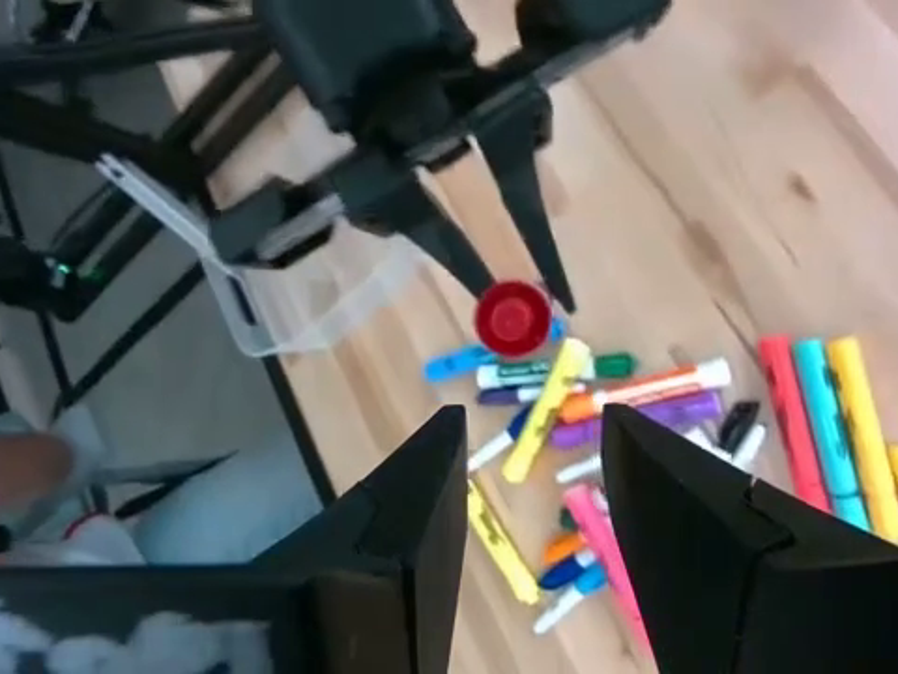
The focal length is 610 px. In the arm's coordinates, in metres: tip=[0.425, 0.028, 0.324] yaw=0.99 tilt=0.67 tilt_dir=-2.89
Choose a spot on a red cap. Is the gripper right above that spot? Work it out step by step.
Red cap: pixel (515, 306)
Spot straight below the gripper: (766, 394)
Gap right in the picture: about -0.020 m
Gap up in the picture: about 0.027 m
Picture right, in the arm's axes = (cos(yaw), sin(yaw)) = (cos(0.99), sin(0.99)) = (0.549, 0.836)
Picture up, in the arm's axes = (-sin(yaw), cos(yaw)) = (-0.836, 0.549)
Move = gap right * picture right + gap up * picture up = -0.020 * (0.549, 0.836) + 0.027 * (-0.836, 0.549) = (-0.034, -0.002) m
Target = tip + move = (0.425, 0.028) + (-0.034, -0.002) = (0.391, 0.026) m
Length of the move = sqrt((-0.034)^2 + (-0.002)^2) = 0.034 m
Lined up (within 0.02 m)? 0.034 >= 0.02, so no
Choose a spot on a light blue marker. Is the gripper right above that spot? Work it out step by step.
Light blue marker: pixel (825, 420)
Spot straight below the gripper: (766, 394)
Gap right in the picture: about 0.032 m
Gap up in the picture: about -0.015 m
Picture right, in the arm's axes = (cos(yaw), sin(yaw)) = (cos(0.99), sin(0.99)) = (0.549, 0.836)
Picture up, in the arm's axes = (-sin(yaw), cos(yaw)) = (-0.836, 0.549)
Move = gap right * picture right + gap up * picture up = 0.032 * (0.549, 0.836) + (-0.015) * (-0.836, 0.549) = (0.030, 0.019) m
Target = tip + move = (0.425, 0.028) + (0.030, 0.019) = (0.455, 0.047) m
Length of the move = sqrt(0.030^2 + 0.019^2) = 0.036 m
Lined up (within 0.02 m)? 0.036 >= 0.02, so no
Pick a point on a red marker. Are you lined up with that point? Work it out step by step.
Red marker: pixel (777, 345)
Spot straight below the gripper: (766, 394)
Gap right in the picture: about 0.008 m
Gap up in the picture: about 0.030 m
Picture right, in the arm's axes = (cos(yaw), sin(yaw)) = (cos(0.99), sin(0.99)) = (0.549, 0.836)
Picture up, in the arm's axes = (-sin(yaw), cos(yaw)) = (-0.836, 0.549)
Move = gap right * picture right + gap up * picture up = 0.008 * (0.549, 0.836) + 0.030 * (-0.836, 0.549) = (-0.021, 0.023) m
Target = tip + move = (0.425, 0.028) + (-0.021, 0.023) = (0.404, 0.051) m
Length of the move = sqrt((-0.021)^2 + 0.023^2) = 0.031 m
Lined up (within 0.02 m)? 0.031 >= 0.02, so no
